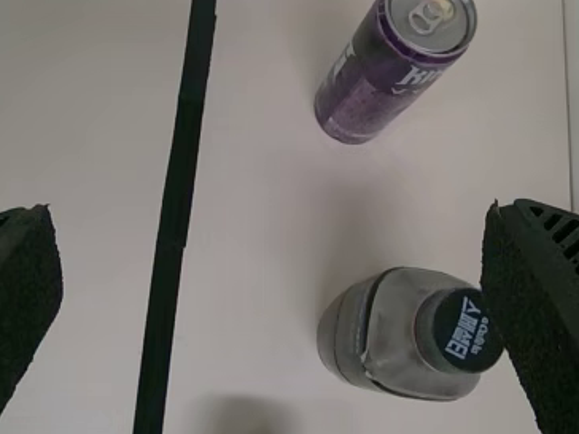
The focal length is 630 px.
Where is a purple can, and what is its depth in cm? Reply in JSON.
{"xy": [419, 26], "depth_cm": 33.7}
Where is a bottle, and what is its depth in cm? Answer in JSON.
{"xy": [408, 333], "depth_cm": 30.5}
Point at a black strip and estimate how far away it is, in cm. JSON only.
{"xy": [178, 189], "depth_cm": 43.3}
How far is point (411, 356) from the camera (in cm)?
30.3
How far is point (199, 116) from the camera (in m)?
0.45
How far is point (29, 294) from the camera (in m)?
0.10
